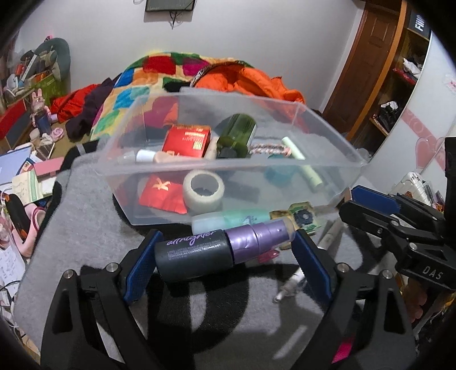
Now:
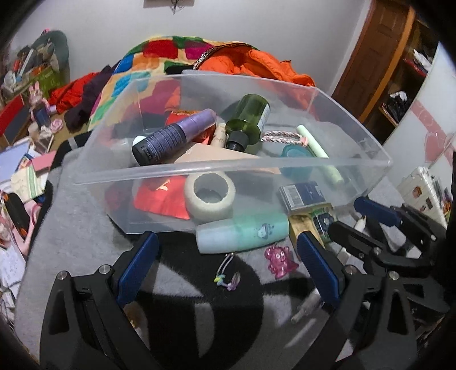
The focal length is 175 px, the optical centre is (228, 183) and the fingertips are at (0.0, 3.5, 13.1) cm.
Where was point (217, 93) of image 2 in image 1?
[211, 109]
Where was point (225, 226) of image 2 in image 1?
[216, 217]
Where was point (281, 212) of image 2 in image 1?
[263, 208]
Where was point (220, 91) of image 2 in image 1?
[214, 108]
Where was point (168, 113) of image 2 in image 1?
[167, 127]
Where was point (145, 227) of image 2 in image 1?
[149, 220]
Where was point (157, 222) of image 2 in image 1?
[159, 216]
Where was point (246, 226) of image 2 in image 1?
[233, 217]
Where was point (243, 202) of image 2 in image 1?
[231, 201]
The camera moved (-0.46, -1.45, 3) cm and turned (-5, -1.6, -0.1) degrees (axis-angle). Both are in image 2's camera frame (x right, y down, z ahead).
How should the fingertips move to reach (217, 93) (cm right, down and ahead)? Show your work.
Match in image 1: (211, 109)
Lens distortion: small
Corrected for the turn = (211, 109) rotated by (5, 1.6, 0.1) degrees = (215, 90)
Disparity in y = 90 − 93 = -3 px, too small to triangulate
Estimated depth ≈ 19.7 cm
Right of the camera ≈ -1.3 cm
Down from the camera ≈ -11.3 cm
From the fingertips = (right, down, depth) − fingertips = (-1.3, -11.3, 19.7) − (0.0, 3.5, 13.1) = (-1.3, -14.8, 6.6) cm
Between the fingers? no
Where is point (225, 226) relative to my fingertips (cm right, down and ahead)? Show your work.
Match in image 1: (216, 217)
Lens distortion: small
Corrected for the turn = (216, 217) rotated by (5, 1.6, 0.1) degrees = (221, 201)
Disparity in y = 201 − 226 = -25 px
Pixels from centre = 201 − 183 = 18 px
Depth = (focal length × move down − pixels from centre × move ahead) ÷ disparity = (175 × (-1.45) − 18 × 3) ÷ (-25) = (-253.75 − 54) ÷ (-25) = -307.75 ÷ (-25) = 12.3 cm
Right of the camera = (x − centre x) × depth ÷ focal length = (225 − 228) × 12.3 ÷ 175 = -0.2 cm
Down from the camera = (y − centre y) × depth ÷ focal length = (226 − 183) × 12.3 ÷ 175 = 3.0 cm
From the fingertips = (right, down, depth) − fingertips = (-0.2, 3.0, 12.3) − (0.0, 3.5, 13.1) = (-0.2, -0.5, -0.8) cm
Between the fingers? yes
